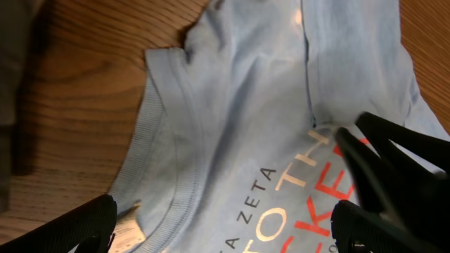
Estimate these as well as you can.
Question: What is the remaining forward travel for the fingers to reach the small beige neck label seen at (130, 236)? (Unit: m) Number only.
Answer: 0.050

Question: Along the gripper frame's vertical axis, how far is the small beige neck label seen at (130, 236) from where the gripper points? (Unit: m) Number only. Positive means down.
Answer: 0.081

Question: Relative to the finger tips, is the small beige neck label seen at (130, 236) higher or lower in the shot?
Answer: lower

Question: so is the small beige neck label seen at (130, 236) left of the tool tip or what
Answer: yes

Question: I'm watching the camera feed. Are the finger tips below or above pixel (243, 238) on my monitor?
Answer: above

